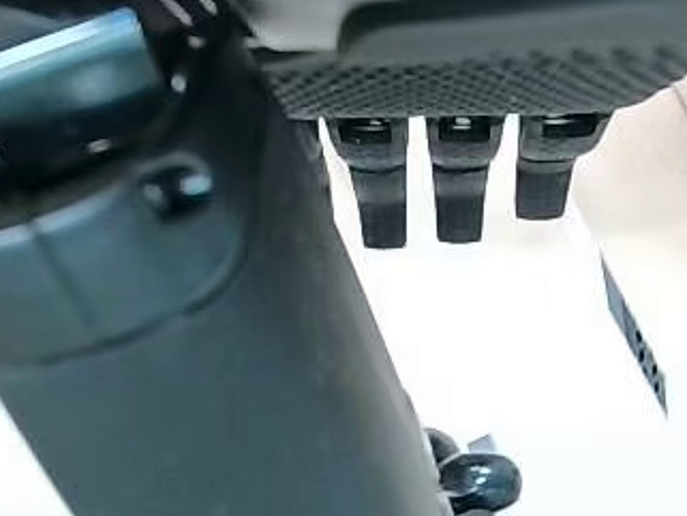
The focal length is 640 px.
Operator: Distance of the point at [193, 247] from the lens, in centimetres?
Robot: 5
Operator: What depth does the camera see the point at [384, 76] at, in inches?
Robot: 3
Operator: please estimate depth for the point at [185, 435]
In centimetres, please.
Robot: 6
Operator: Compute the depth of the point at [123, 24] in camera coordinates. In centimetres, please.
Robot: 5
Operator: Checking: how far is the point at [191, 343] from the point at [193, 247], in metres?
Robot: 0.01
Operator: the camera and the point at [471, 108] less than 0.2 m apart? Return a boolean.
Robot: true
